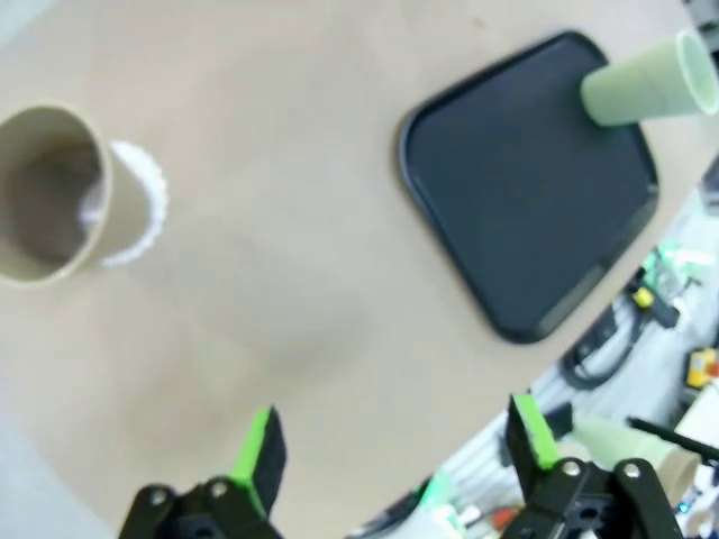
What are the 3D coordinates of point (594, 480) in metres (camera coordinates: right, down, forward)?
(0.062, 0.054, 0.086)

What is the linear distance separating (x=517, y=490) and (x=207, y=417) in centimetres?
54.9

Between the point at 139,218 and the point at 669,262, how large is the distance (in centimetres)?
87.0

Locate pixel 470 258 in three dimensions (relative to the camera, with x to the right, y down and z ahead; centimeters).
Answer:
(10.4, -1.6, 37.5)

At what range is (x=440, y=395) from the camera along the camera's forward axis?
0.381m

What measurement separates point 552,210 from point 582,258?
0.071 metres

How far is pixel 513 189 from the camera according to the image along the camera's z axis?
38.3cm

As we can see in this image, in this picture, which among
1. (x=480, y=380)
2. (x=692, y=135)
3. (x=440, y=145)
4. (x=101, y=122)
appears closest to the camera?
(x=101, y=122)

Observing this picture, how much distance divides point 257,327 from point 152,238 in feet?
0.370

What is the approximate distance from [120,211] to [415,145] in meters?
0.255

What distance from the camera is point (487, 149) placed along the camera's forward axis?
37.2 cm

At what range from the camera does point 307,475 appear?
0.352 meters

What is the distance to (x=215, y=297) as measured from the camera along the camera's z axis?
317 millimetres

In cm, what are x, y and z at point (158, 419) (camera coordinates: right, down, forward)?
(-17.2, 12.4, 31.1)

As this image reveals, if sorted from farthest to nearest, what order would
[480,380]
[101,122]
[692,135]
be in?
[692,135] → [480,380] → [101,122]

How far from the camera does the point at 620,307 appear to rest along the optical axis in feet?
2.103

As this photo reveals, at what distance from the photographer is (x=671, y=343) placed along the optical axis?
2.313ft

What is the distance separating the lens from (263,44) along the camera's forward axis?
307mm

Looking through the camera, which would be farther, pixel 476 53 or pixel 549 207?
pixel 549 207

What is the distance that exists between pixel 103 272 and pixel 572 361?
0.655 meters

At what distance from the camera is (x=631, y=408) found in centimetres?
68.3
